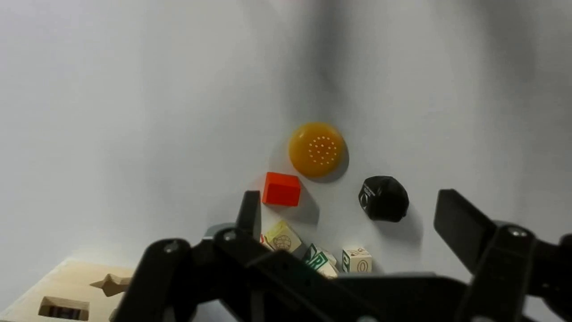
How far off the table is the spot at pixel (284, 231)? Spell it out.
three centimetres
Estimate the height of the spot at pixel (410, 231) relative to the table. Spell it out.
zero centimetres
